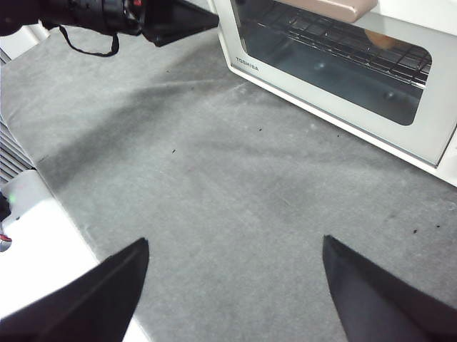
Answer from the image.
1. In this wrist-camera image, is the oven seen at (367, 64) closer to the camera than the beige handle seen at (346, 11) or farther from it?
Farther
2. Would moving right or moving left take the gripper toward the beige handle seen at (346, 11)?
Right
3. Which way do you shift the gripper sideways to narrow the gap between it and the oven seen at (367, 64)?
Right
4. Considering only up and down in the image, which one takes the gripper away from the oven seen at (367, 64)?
Down
